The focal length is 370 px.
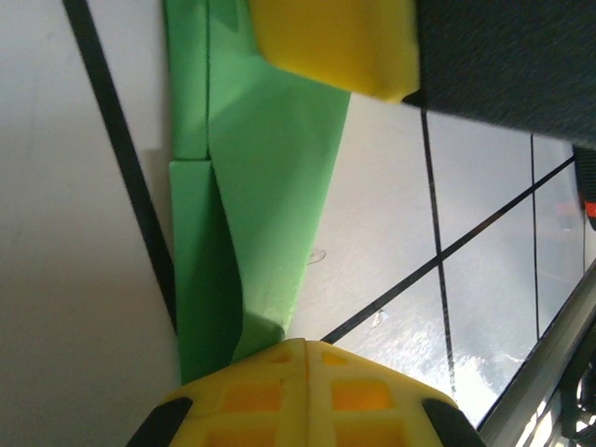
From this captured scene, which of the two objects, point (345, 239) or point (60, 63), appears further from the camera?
point (345, 239)

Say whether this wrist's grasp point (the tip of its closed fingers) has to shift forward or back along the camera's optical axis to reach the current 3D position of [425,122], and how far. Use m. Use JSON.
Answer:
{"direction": "forward", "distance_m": 0.036}

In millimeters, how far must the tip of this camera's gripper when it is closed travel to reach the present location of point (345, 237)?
36

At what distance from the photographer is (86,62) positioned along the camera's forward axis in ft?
0.207

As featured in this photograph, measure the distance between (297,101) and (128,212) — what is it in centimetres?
4.5

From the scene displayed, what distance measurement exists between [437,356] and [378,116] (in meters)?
0.099

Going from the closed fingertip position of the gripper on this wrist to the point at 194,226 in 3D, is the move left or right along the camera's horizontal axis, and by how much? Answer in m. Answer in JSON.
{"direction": "left", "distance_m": 0.022}

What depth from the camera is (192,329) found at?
0.077 m

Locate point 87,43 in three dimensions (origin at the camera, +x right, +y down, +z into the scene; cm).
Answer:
(-3.6, -3.1, 6.3)

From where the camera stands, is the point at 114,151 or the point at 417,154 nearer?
the point at 114,151

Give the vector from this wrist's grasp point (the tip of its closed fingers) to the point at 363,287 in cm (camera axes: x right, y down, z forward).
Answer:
(2.0, -1.5, 2.2)

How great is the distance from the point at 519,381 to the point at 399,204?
16.3 cm

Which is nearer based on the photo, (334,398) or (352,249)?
(334,398)

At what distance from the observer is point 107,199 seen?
0.220 ft

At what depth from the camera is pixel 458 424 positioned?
0.057 meters

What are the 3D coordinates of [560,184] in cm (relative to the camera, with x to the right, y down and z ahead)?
(16.7, -2.6, 23.1)

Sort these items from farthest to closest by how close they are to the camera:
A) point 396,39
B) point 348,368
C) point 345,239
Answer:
point 345,239 → point 348,368 → point 396,39

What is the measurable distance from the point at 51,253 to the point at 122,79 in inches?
1.31

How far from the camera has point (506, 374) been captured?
0.200 meters

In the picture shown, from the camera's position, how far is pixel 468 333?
6.54 inches

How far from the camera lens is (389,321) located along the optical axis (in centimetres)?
12.6

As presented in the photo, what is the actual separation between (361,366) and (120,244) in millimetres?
54

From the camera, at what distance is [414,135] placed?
0.415 ft

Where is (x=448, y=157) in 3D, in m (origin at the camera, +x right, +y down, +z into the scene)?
(0.059, -0.026, 0.142)

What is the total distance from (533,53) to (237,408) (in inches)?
2.83

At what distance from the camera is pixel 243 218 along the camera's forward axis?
0.265 feet

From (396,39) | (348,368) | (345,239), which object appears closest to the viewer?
(396,39)
